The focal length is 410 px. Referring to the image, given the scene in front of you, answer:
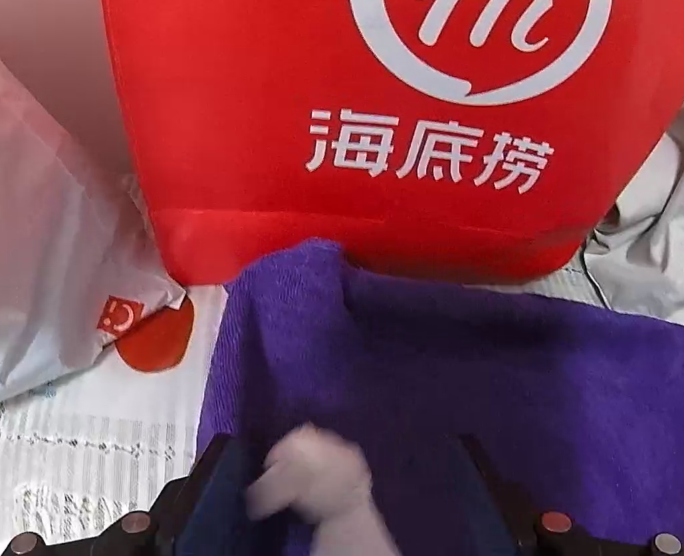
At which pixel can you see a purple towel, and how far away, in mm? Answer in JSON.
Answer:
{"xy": [486, 408], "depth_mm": 178}

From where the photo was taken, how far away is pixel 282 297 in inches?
6.05

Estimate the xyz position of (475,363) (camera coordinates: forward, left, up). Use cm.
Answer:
(18.9, -6.5, -4.1)

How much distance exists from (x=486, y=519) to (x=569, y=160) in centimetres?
14.2

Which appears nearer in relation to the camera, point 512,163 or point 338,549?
point 338,549

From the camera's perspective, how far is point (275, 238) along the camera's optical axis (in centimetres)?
17.6

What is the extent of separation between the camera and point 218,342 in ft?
0.476

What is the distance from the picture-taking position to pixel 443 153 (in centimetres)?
14.5

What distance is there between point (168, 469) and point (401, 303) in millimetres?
121

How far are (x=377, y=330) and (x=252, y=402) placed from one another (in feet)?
0.208

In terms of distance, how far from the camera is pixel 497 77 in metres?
0.118

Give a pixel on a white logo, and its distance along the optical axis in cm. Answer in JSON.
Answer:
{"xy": [419, 75], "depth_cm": 11.7}

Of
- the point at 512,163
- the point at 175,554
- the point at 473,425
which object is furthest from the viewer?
the point at 473,425

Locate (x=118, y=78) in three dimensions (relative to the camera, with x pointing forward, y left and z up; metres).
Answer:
(0.107, 0.071, 0.067)

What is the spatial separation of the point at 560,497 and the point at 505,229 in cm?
13.2

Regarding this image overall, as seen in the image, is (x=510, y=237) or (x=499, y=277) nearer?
(x=510, y=237)

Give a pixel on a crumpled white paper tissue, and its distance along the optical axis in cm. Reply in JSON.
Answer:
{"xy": [346, 547], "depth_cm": 11.8}

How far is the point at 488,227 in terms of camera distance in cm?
17.9

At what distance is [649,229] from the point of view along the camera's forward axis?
0.659ft

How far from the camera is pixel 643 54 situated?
10.4 cm
